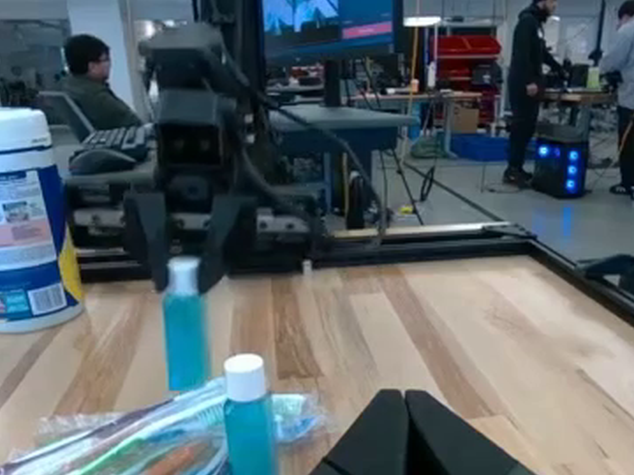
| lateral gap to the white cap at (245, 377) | Left by 7.0 centimeters. |
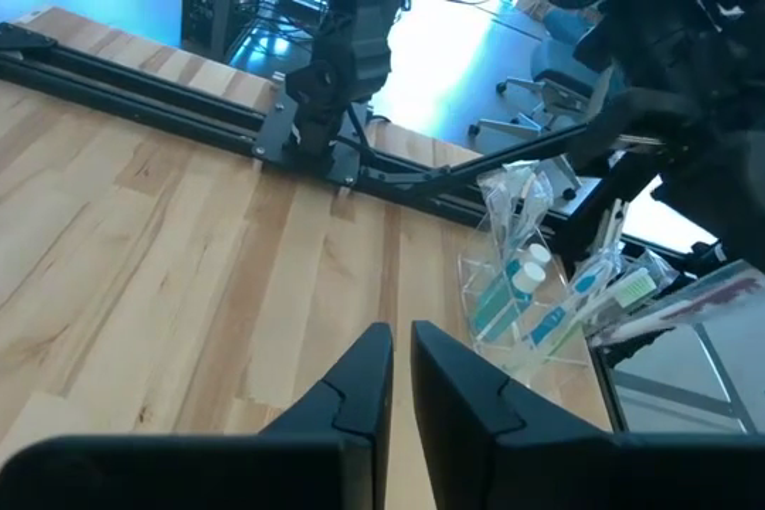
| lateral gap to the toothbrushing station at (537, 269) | Right by 15.0 centimeters. |
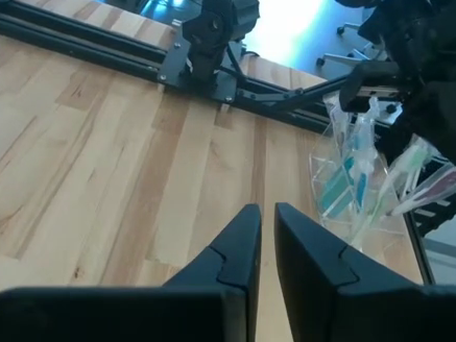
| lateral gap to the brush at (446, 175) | Right by 18.4 centimeters. |
